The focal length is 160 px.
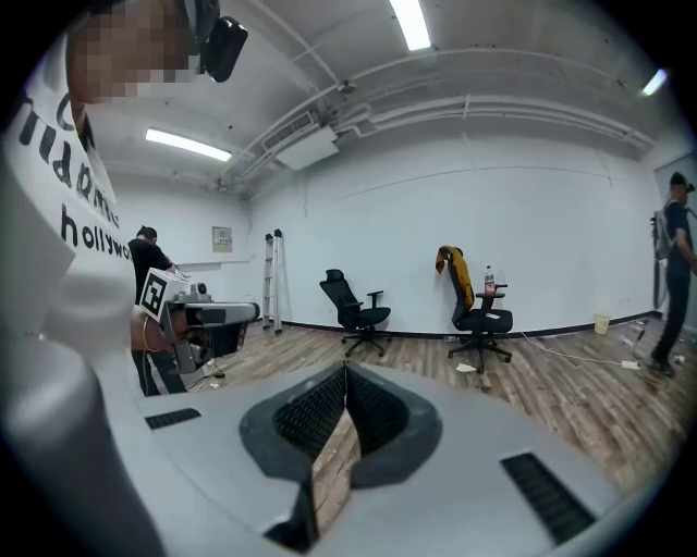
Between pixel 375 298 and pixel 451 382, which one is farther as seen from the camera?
pixel 375 298

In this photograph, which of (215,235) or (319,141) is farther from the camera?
(215,235)

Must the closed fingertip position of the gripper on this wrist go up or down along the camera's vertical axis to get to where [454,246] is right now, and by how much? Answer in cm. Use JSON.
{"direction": "up", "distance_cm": 47.0}

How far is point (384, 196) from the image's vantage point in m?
2.089

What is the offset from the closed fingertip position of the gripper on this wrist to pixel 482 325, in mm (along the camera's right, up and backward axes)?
(1213, -346, -1085)

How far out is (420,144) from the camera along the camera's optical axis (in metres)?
1.766

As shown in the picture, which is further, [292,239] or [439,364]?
[292,239]

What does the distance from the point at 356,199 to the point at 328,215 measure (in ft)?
1.732

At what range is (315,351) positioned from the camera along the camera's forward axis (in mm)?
2024

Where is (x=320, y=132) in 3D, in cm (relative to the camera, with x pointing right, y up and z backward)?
(-34.0, 194.2, -170.6)

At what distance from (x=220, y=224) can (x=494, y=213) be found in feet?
15.358

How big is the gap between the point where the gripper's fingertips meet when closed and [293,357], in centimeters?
211.8

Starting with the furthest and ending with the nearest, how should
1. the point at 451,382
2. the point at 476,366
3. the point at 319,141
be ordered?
the point at 319,141, the point at 476,366, the point at 451,382

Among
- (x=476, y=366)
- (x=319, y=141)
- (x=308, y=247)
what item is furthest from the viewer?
(x=308, y=247)

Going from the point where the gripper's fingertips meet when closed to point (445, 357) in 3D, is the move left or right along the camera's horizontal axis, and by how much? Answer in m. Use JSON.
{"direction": "right", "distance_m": 1.077}

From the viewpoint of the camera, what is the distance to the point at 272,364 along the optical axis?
1722mm

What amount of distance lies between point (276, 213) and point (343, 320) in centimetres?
257.5

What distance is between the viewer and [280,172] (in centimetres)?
286.9

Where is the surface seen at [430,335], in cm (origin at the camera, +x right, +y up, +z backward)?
(111.4, -72.9, -199.5)

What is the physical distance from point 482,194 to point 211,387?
3676mm

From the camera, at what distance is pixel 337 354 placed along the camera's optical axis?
192.3 centimetres

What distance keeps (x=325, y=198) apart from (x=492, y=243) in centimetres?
246.9

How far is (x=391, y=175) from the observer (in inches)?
79.07

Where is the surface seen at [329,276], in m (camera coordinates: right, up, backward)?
(-0.235, 0.053, -2.212)

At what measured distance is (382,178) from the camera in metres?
2.069

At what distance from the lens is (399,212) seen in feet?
6.661

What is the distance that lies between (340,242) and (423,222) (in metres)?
1.210
